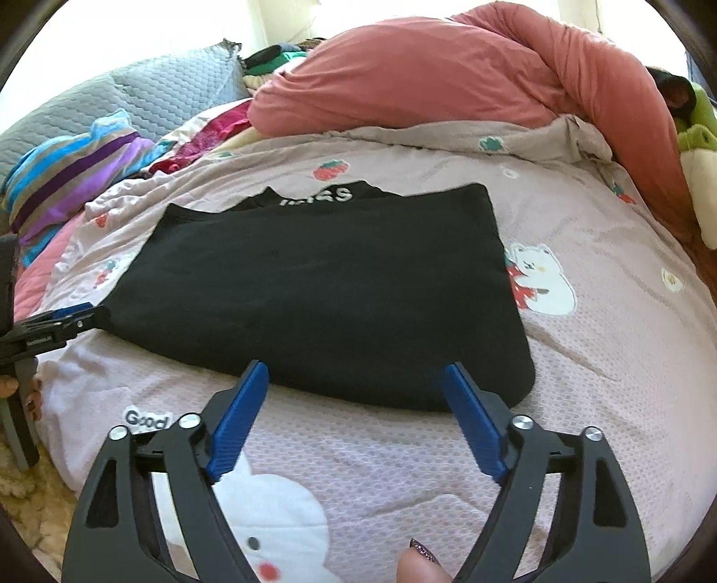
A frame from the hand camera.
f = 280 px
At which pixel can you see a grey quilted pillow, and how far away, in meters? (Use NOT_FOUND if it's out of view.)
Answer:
(x=170, y=94), 0.851 m
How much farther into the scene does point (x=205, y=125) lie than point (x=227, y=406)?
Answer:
0.687 m
